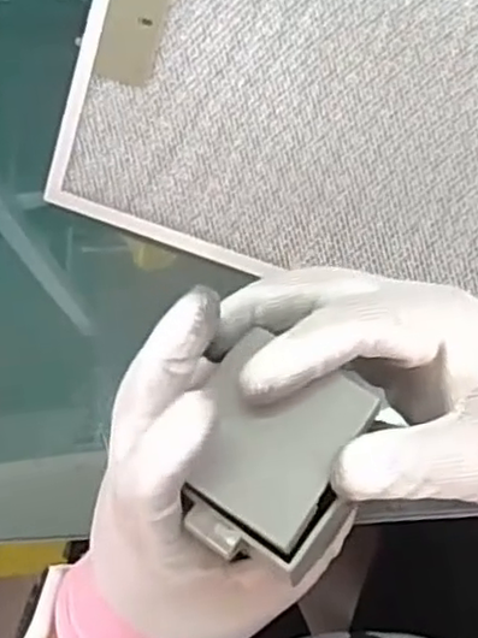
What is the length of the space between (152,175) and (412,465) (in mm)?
355

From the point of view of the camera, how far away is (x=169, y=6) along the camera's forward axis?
525 millimetres

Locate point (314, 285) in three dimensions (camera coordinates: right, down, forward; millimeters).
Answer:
(28, -13, 289)

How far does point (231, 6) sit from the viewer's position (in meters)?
0.520

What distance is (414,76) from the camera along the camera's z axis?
0.509m

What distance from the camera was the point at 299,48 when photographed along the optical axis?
519mm

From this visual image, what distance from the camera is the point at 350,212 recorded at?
53.2 cm

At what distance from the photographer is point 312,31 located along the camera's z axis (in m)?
0.516

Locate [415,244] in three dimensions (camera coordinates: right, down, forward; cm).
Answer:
(12.1, -5.1, 52.7)

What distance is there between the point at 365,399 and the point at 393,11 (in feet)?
1.099

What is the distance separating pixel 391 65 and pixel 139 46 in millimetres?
174

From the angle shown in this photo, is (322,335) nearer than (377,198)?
Yes

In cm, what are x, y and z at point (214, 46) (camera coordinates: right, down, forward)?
(-1.6, -18.7, 52.7)

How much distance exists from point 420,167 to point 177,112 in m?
0.173

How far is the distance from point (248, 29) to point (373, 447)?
361 mm

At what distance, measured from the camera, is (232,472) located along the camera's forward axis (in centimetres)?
26.3

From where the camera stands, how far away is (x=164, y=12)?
0.527 m

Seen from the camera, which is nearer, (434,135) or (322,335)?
(322,335)

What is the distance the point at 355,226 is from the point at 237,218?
83 mm

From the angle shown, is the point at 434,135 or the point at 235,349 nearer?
the point at 235,349

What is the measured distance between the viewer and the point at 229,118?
1.761ft
